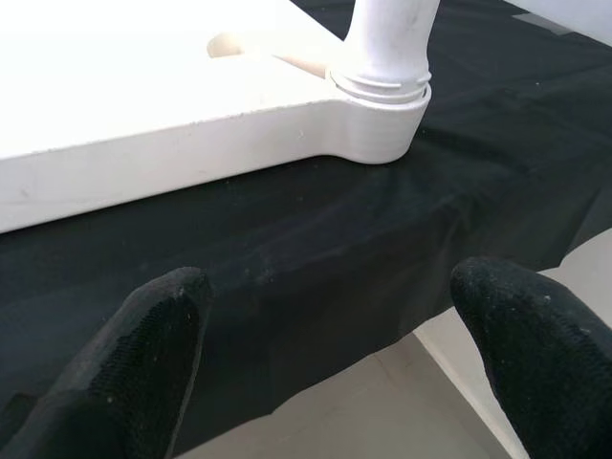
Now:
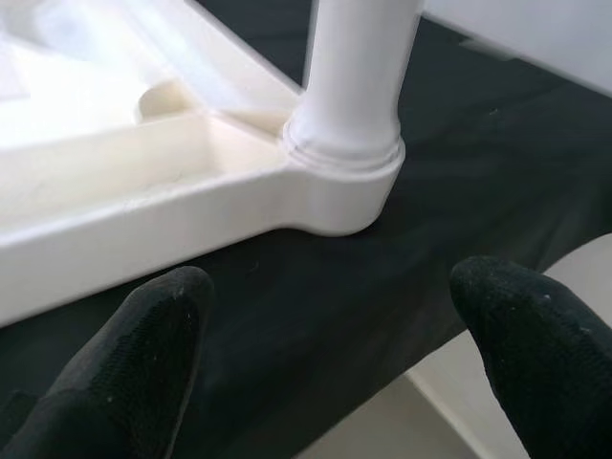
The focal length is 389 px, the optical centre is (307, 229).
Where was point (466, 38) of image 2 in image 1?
[521, 11]
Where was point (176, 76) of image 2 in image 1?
[240, 29]
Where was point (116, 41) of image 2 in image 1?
out of view
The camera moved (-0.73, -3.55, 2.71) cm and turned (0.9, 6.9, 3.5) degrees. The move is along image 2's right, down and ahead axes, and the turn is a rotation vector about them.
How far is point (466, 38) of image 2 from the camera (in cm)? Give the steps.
Same point in image 1: (521, 11)
Lens distortion: small
Corrected for the turn = (521, 11) rotated by (-0.9, -6.9, -3.5) degrees = (450, 20)
Shift in y = 20 − 38 = -18 px
Pixels from centre = 20 − 229 = -209 px
Depth = (focal length × move down − pixels from centre × move ahead) / shift = (389 × (-3.55) − (-209) × 2.71) / (-18) = (-1380.95 − (-566.39)) / (-18) = -814.56 / (-18) = 45.3 cm
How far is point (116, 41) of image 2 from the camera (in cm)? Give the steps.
Same point in image 1: out of view, so can't triangulate
Estimated depth ≈ 24.6 cm
